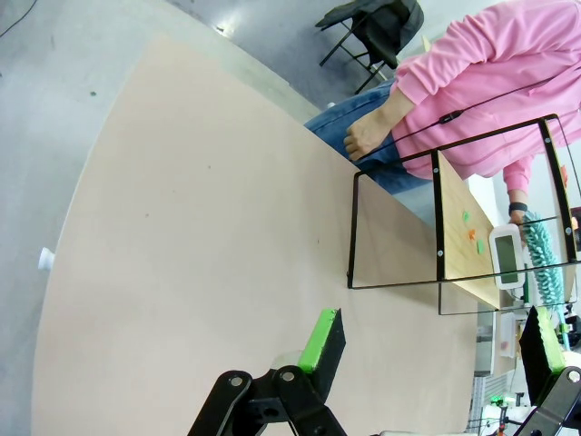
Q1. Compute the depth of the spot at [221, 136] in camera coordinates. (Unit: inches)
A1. 17.1 in.

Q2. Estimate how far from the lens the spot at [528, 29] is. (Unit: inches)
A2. 16.8 in.

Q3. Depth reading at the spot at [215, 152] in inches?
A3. 16.7 in.

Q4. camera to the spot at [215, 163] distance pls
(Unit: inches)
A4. 16.6 in.

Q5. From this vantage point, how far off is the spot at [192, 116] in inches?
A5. 16.0 in.

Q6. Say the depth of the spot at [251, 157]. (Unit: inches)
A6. 18.3 in.

